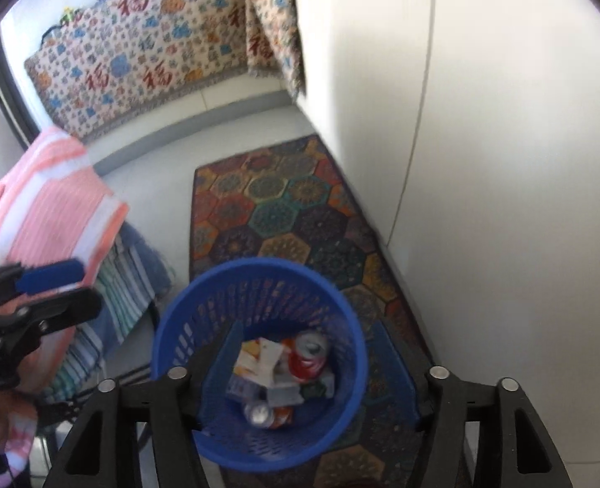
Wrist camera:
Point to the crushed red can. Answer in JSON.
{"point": [308, 355]}
